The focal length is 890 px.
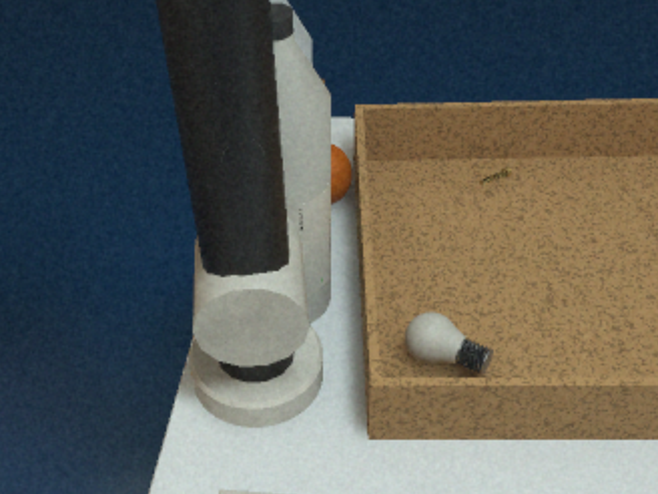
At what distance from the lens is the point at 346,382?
32.06 inches

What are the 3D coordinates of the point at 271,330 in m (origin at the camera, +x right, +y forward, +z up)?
(-0.046, 0.703, -0.066)

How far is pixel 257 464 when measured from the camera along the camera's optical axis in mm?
748

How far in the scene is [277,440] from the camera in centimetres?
76.7

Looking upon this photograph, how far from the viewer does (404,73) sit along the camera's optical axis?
2.399 metres

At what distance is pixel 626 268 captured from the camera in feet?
3.019

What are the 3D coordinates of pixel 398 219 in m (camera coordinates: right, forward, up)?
(0.075, 0.976, 0.029)

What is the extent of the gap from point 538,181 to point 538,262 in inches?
5.21

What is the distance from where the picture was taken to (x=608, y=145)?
1045 mm

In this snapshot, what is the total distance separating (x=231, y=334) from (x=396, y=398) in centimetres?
14.6

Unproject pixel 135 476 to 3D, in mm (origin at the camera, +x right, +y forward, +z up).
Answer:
(-331, 1481, -393)

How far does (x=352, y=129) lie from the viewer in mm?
1104

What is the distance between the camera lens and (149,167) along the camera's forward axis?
2.110 meters

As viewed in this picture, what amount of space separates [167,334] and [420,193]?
0.858 m

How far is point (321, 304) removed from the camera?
0.865m
